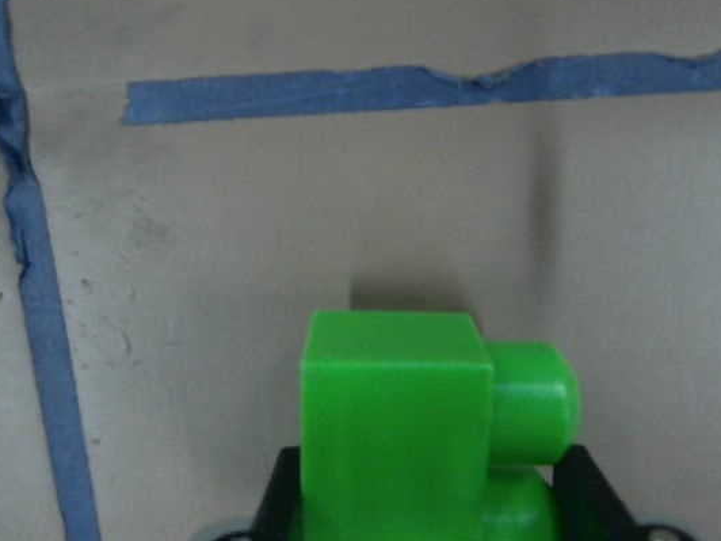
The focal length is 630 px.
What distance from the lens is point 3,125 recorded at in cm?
15.4

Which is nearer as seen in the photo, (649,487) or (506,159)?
(506,159)

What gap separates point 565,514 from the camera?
14.5 cm

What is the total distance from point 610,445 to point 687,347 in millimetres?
34

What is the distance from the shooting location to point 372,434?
0.127 m

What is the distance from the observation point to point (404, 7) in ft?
0.473

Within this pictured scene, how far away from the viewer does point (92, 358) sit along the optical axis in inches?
6.64

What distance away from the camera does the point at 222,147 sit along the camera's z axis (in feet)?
0.504

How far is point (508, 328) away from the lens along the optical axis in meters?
0.164

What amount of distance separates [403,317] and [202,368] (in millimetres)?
58

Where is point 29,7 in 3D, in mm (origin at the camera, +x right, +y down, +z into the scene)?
(-77, -61, 147)

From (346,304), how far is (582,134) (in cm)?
7.3

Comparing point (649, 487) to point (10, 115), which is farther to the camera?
point (649, 487)

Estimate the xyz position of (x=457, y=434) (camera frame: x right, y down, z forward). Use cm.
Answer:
(2.0, 3.3, 12.7)

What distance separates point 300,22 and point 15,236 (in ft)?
0.292

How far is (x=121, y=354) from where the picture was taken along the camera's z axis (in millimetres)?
168

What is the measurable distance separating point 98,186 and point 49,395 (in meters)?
0.059

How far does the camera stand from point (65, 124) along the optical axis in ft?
0.503

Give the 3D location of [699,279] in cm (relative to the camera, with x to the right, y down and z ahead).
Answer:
(8.8, 0.3, 15.9)
